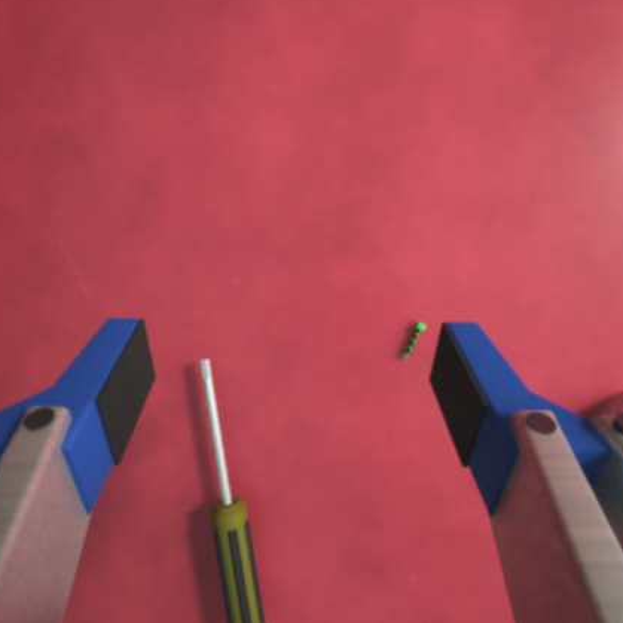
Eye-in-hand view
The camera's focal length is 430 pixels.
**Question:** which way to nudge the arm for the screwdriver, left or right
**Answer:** left

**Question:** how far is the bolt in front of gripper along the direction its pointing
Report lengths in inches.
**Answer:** 3.4 inches

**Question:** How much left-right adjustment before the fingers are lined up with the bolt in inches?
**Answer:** right by 2.3 inches

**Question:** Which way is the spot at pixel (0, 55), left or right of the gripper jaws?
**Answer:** left

